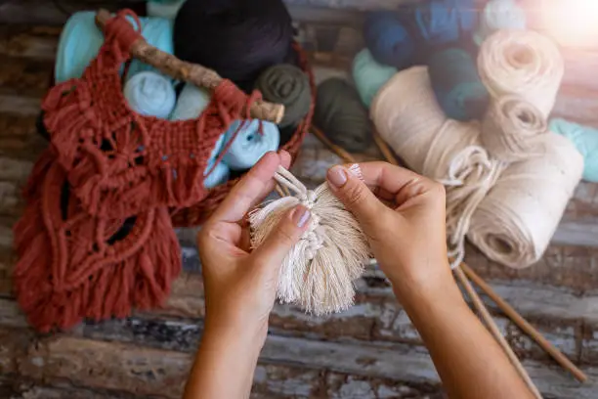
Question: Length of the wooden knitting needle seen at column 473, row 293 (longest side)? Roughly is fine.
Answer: End to end, the wooden knitting needle seen at column 473, row 293 spans about 36 cm.

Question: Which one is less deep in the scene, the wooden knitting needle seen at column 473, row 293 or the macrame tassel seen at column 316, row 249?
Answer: Between the wooden knitting needle seen at column 473, row 293 and the macrame tassel seen at column 316, row 249, the one that comes first in depth is the macrame tassel.

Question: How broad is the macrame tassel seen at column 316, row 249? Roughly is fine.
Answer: From the image, the width of the macrame tassel seen at column 316, row 249 is estimated at 10 cm.

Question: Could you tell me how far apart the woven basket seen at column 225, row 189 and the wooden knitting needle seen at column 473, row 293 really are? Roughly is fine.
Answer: A string stretched from the woven basket seen at column 225, row 189 to the wooden knitting needle seen at column 473, row 293 would measure 31 cm.

